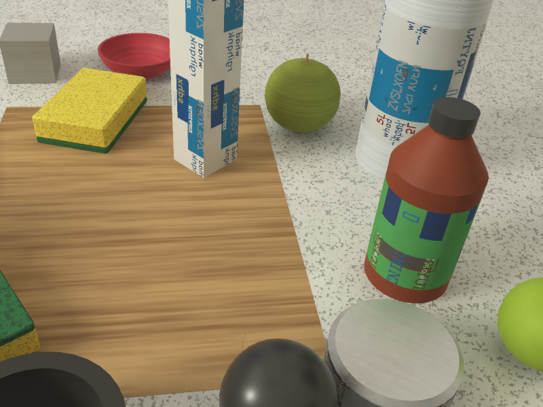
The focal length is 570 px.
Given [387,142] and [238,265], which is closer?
[238,265]

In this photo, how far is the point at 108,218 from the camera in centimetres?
48.3

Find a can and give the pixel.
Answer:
(392, 357)

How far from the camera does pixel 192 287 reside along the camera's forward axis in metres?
0.429

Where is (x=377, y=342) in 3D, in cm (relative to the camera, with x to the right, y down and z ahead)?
(6.6, 8.7, 35.8)

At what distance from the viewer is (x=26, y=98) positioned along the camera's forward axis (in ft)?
2.064

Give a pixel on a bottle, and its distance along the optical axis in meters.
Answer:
(427, 205), 0.378 meters

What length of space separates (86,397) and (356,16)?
29.51 inches

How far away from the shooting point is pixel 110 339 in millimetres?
387

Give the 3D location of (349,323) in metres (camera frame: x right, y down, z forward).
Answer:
(0.050, 0.077, 0.368)

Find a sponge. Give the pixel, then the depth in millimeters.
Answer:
(91, 110), 561 millimeters

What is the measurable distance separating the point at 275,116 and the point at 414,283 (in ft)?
0.809

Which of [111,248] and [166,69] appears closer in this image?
[111,248]

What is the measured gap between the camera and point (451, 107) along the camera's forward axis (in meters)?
0.369

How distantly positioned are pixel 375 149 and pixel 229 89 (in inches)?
5.95

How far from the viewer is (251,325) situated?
40.5 cm

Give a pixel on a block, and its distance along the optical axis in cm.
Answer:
[30, 53], 63.4 cm

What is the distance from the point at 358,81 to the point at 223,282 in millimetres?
387

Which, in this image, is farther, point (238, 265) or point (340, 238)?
point (340, 238)

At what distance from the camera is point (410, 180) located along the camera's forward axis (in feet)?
1.238

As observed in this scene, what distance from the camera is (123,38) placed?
710mm
